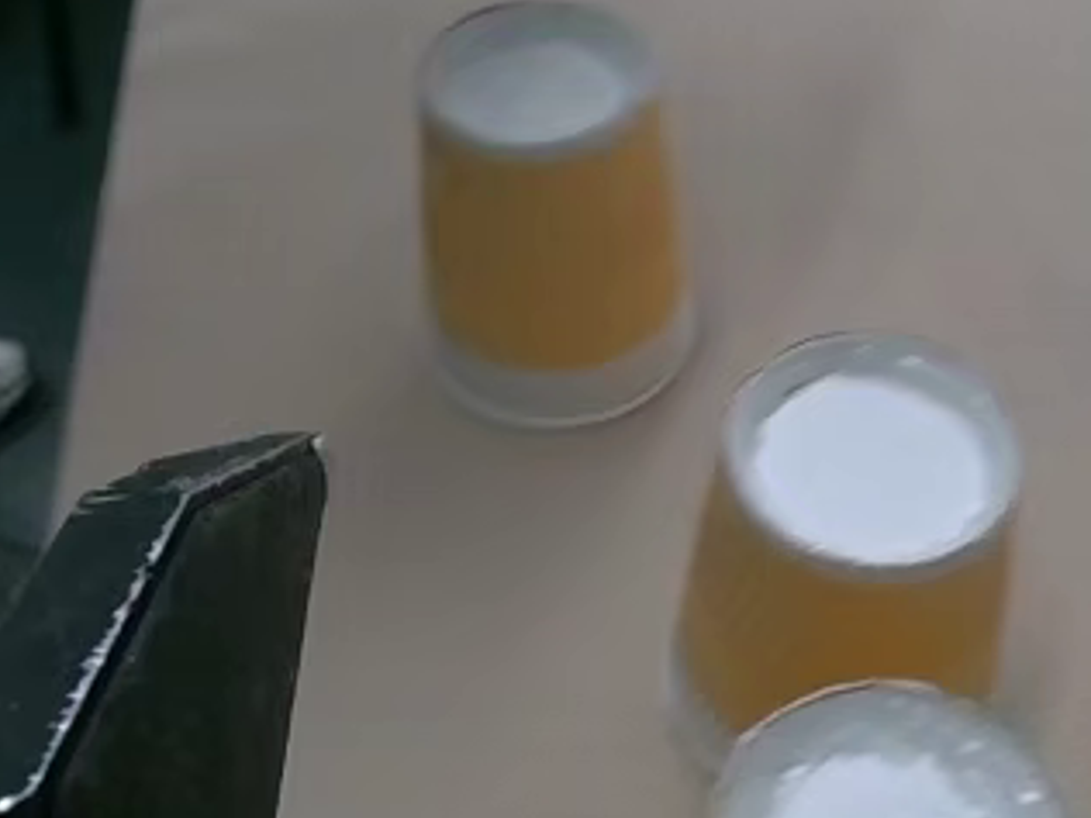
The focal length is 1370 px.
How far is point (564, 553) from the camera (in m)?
0.316
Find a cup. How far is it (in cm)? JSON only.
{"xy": [564, 312], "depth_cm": 31.1}
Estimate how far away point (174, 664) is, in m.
0.070
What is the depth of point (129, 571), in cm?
7.0
